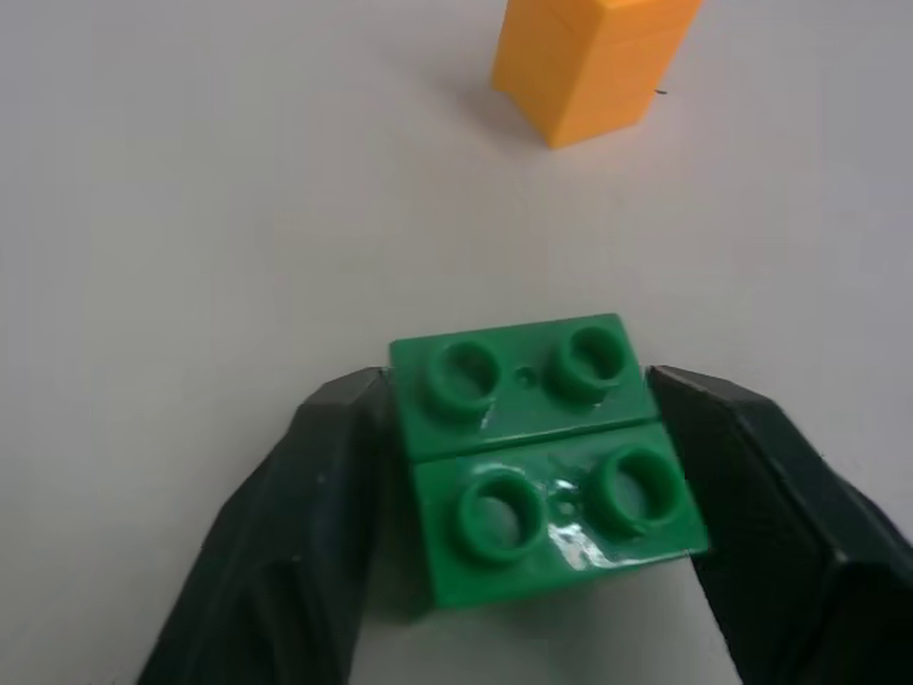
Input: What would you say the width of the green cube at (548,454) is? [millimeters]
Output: Roughly 19 mm
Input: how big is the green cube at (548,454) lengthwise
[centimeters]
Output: Roughly 3.5 cm
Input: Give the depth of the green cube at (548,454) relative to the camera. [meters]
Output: Roughly 0.080 m
